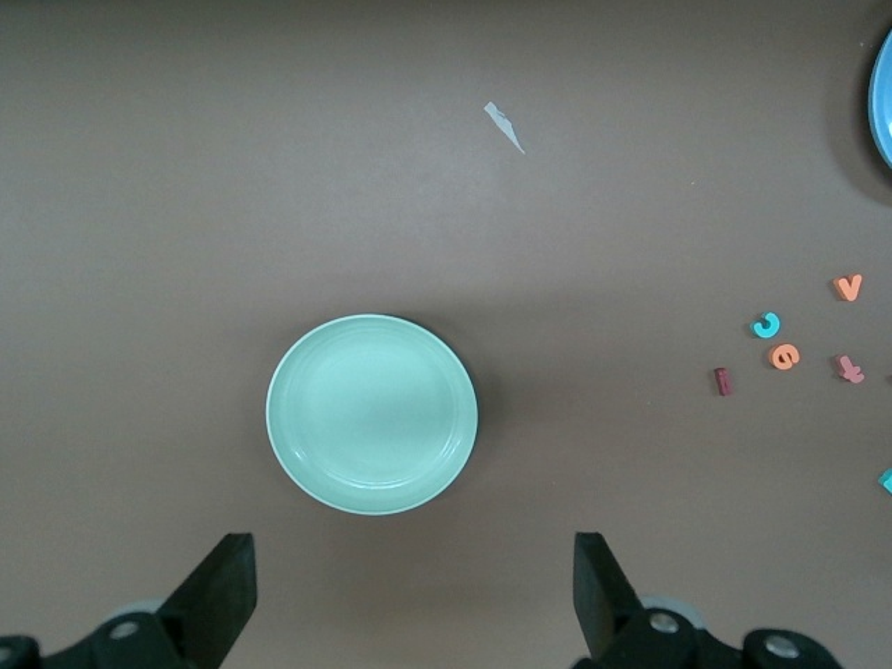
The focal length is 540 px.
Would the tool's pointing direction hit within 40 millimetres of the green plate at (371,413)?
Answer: no
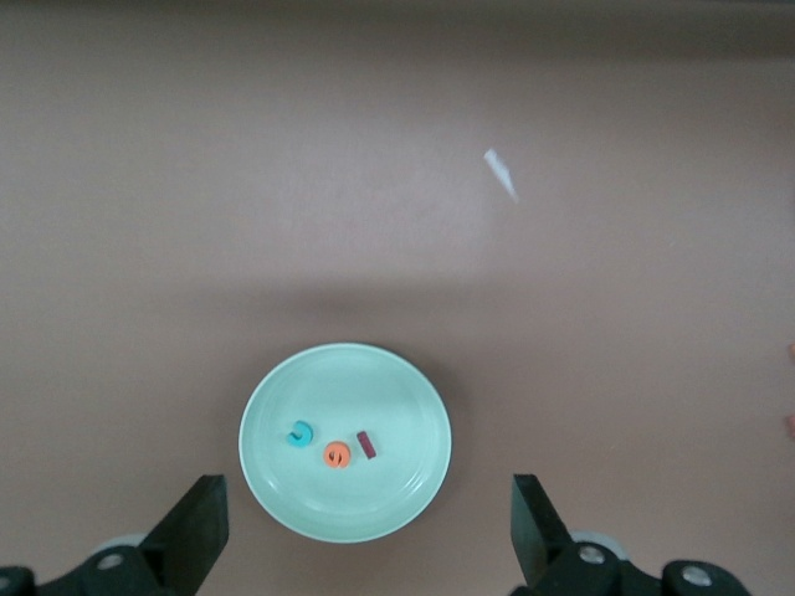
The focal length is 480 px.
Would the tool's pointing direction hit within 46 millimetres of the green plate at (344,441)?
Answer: no
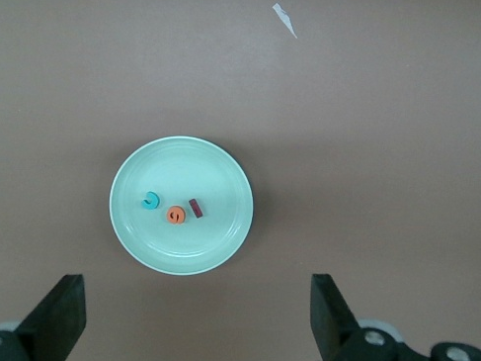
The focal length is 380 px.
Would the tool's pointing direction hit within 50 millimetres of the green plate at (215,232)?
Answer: no
